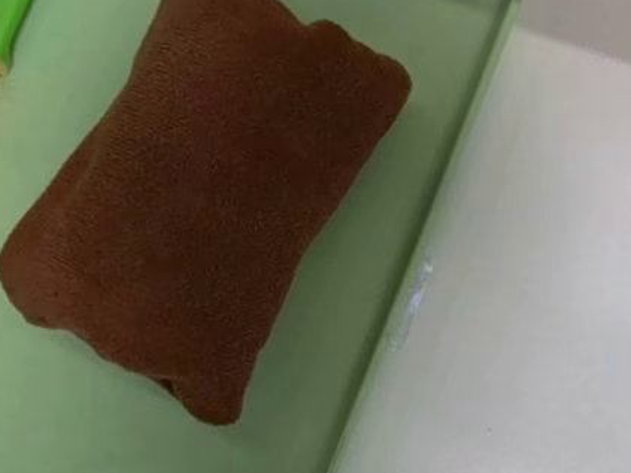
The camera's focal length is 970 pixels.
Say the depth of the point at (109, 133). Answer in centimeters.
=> It's roughly 27.6 centimeters from the lens.
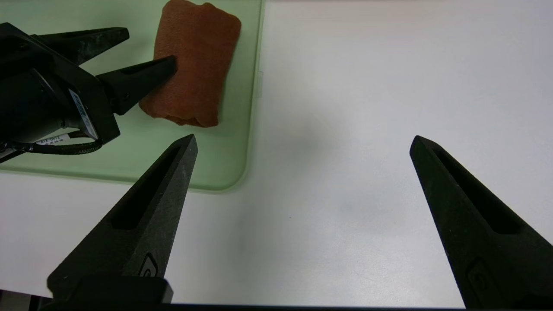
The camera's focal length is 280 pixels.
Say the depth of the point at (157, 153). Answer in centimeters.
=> It's roughly 32.3 centimeters from the lens.
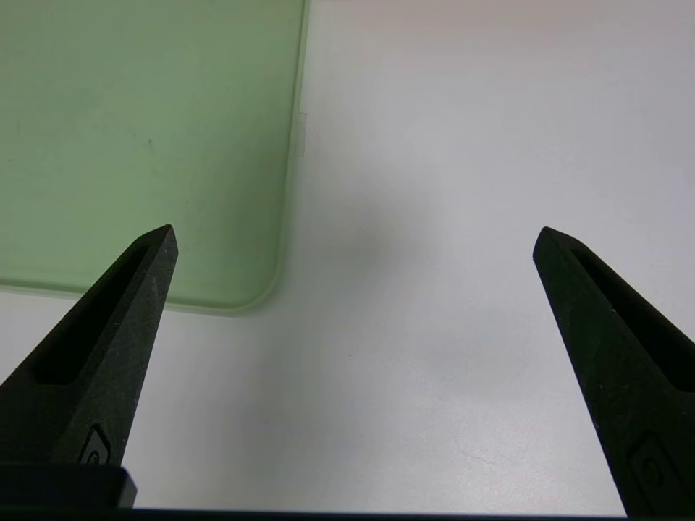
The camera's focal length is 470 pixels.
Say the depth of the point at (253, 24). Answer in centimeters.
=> It's roughly 33.2 centimeters from the lens.
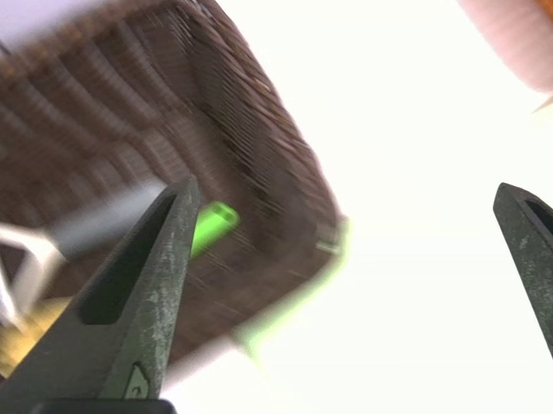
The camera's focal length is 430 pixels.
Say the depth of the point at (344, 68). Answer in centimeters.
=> It's roughly 34.6 centimeters from the lens.
